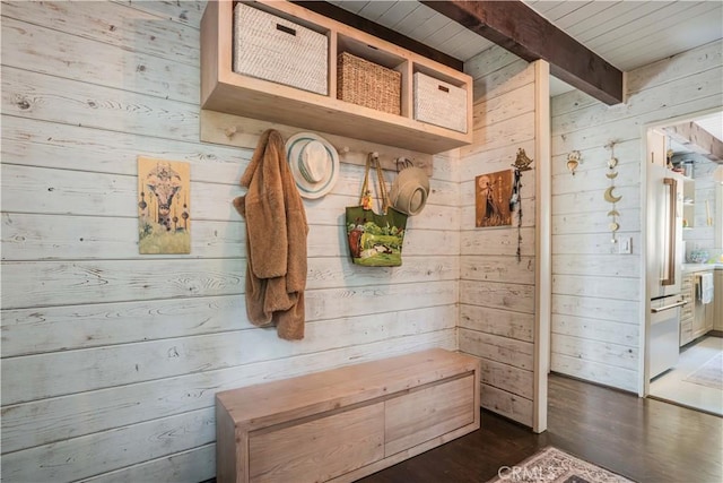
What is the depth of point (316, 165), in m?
1.918
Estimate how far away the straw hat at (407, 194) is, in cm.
215.4
